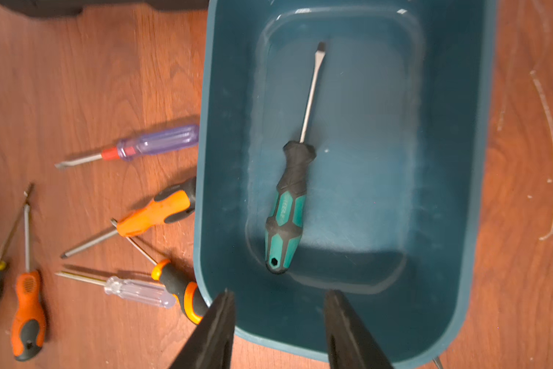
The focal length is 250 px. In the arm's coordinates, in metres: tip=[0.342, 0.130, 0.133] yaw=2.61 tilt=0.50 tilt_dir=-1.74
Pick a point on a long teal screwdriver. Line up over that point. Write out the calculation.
Long teal screwdriver: pixel (284, 221)
Going straight down, the gripper lands at: (312, 232)
Error right in the image ~ -0.019 m
Error up in the image ~ 0.012 m
Image right, in the arm's axes = (cos(yaw), sin(yaw)) = (cos(2.61), sin(2.61)) = (-0.862, 0.507)
Image up, in the arm's axes = (-sin(yaw), cos(yaw)) = (-0.507, -0.862)
Move = error right * image right + error up * image up = -0.019 * (-0.862, 0.507) + 0.012 * (-0.507, -0.862) = (0.010, -0.020) m
Goal = tip + move = (0.342, 0.130) + (0.010, -0.020) = (0.352, 0.110) m
Distance to move = sqrt(0.010**2 + (-0.020)**2) = 0.022 m
Lined up before moving (within 0.02 m)? 0.022 >= 0.02, so no
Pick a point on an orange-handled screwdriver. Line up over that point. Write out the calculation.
Orange-handled screwdriver: pixel (30, 319)
Going straight down, the gripper lands at: (312, 232)
Error right in the image ~ -0.299 m
Error up in the image ~ -0.103 m
Image right, in the arm's axes = (cos(yaw), sin(yaw)) = (cos(2.61), sin(2.61)) = (-0.862, 0.507)
Image up, in the arm's axes = (-sin(yaw), cos(yaw)) = (-0.507, -0.862)
Move = error right * image right + error up * image up = -0.299 * (-0.862, 0.507) + (-0.103) * (-0.507, -0.862) = (0.310, -0.063) m
Goal = tip + move = (0.342, 0.130) + (0.310, -0.063) = (0.652, 0.067) m
Distance to move = sqrt(0.310**2 + (-0.063)**2) = 0.316 m
Lined up before moving (within 0.02 m)? 0.316 >= 0.02, so no
